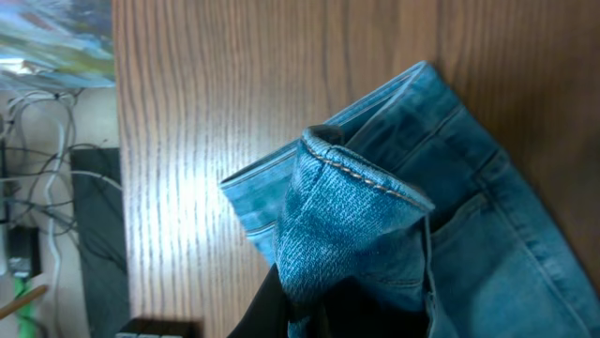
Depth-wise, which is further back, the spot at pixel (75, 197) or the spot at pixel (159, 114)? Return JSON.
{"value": "spot at pixel (75, 197)"}
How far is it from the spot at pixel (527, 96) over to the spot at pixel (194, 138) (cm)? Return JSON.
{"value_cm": 25.8}
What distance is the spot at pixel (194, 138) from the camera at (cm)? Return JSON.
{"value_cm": 25.2}
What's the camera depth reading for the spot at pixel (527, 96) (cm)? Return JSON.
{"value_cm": 22.2}
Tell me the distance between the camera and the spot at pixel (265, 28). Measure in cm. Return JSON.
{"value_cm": 23.7}
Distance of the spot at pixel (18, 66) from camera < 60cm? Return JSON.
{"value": false}
